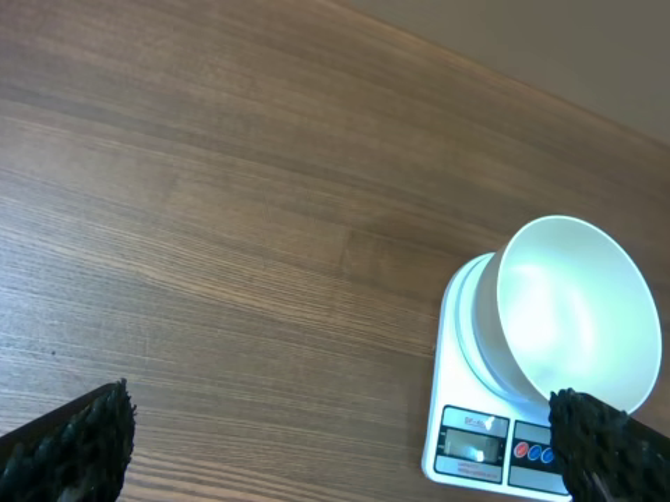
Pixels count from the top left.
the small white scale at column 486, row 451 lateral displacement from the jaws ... Right by 4.5 in
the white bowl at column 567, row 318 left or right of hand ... Right
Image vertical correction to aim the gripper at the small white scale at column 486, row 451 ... Down
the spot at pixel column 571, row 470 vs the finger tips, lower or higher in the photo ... Lower
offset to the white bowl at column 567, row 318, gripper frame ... Right by 8.1 in, down by 6.9 in and forward by 11.4 in
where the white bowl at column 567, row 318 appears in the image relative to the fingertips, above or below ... Above
